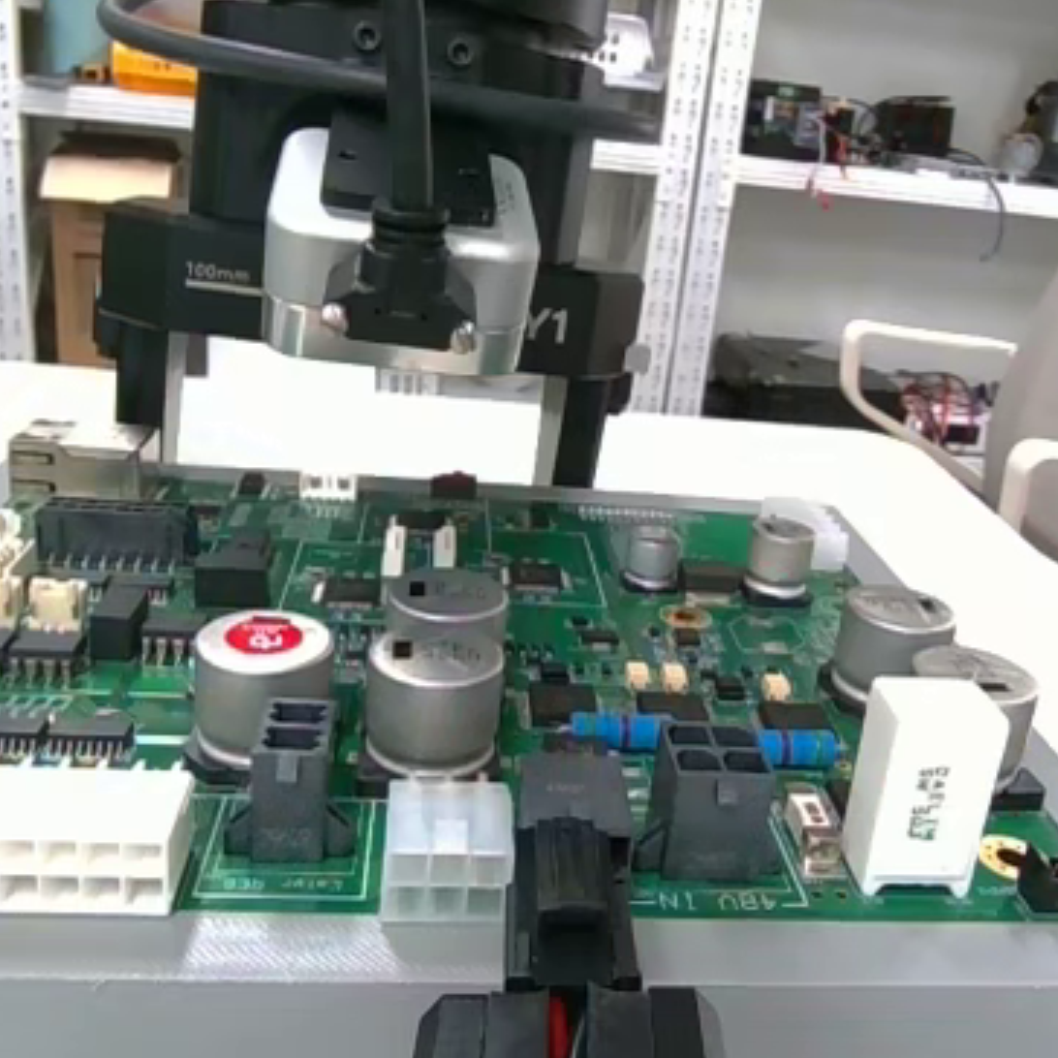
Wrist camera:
### how wide the white block is? A rough figure will do. Tell me briefly.
That'd be about 2cm.

### How much does the white block measure along its longest side? A rough figure will do. Tell me briefly.
Estimated 3cm.

### Could you tell me how far apart the small white connector at (449, 858) and the white block at (928, 774) really are? A rough figure will do. Tell me briefly.
It's about 6cm.

### So how far away from us is the small white connector in this picture? A rough figure will do. Tell me briefly.
Its depth is about 14cm.

